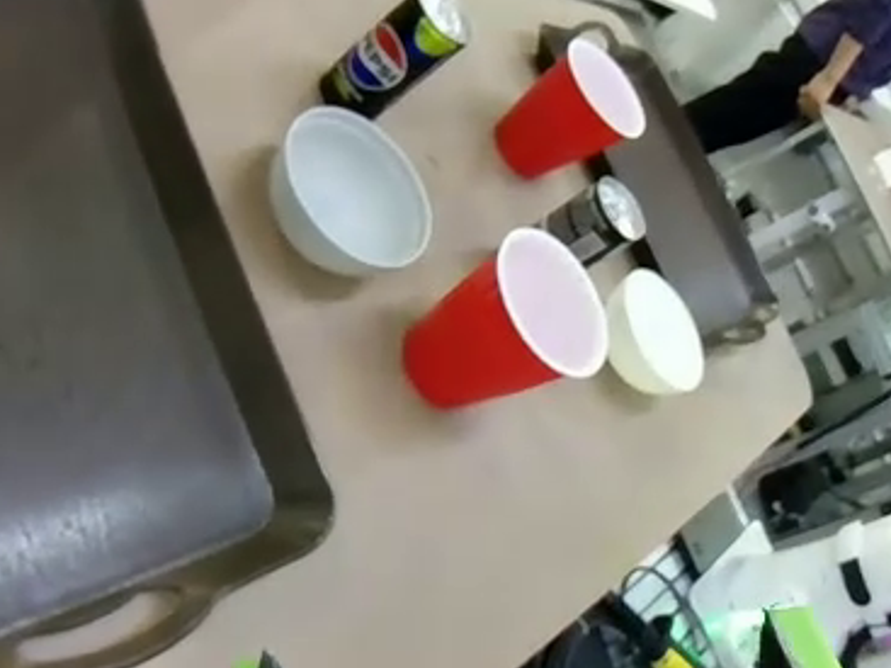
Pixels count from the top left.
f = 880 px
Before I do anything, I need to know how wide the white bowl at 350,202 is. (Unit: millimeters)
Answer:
I'd estimate 109 mm.
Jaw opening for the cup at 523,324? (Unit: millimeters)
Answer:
77 mm, roughly.
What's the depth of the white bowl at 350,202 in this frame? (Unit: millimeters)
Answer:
577 mm from the camera.
